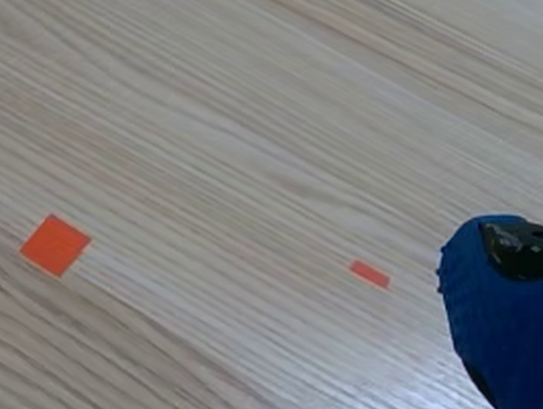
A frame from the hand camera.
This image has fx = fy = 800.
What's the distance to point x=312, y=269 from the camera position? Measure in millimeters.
about 313 millimeters
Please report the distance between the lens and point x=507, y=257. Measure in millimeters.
about 101 millimeters
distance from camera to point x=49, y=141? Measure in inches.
about 12.4 inches
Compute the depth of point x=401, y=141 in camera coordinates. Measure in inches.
about 13.8 inches
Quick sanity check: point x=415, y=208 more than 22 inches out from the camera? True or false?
false
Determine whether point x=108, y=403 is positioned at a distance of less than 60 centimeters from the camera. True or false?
true
